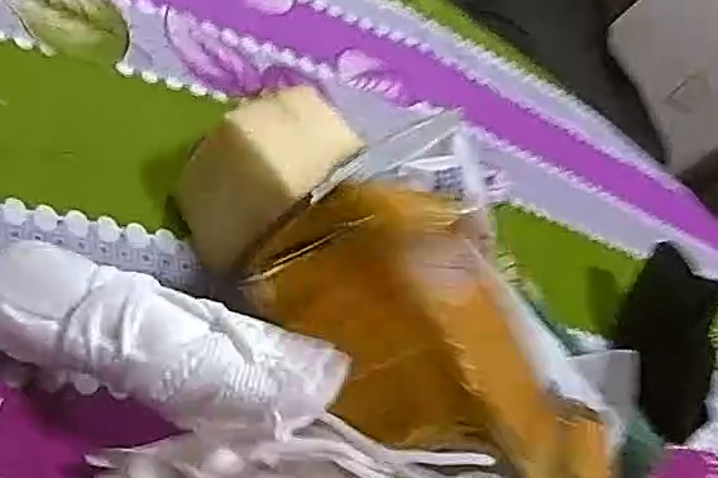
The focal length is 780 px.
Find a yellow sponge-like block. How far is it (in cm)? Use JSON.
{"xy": [278, 144], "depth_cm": 20.5}
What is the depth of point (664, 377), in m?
0.311
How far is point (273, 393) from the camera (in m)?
0.155
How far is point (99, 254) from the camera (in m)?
0.203
